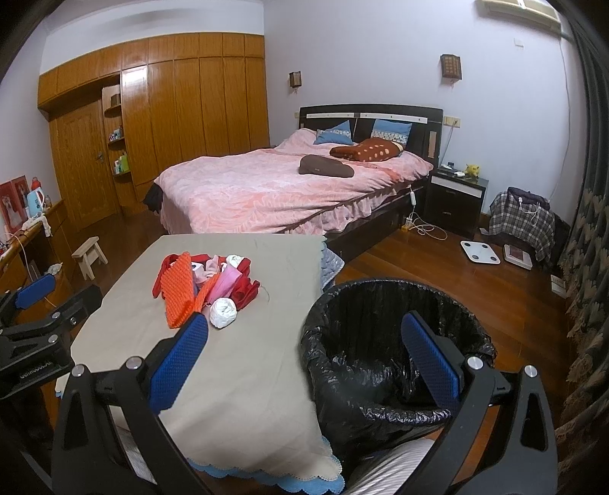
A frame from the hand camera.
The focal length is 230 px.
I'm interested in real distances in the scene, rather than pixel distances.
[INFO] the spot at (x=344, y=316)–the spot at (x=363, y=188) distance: 1.0 metres
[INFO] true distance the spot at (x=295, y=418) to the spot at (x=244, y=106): 3.9 metres
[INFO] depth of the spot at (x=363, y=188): 1.3 metres
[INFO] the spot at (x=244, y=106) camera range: 3.1 metres
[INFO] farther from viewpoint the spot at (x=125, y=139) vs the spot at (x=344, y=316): The spot at (x=125, y=139)
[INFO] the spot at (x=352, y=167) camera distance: 1.3 metres
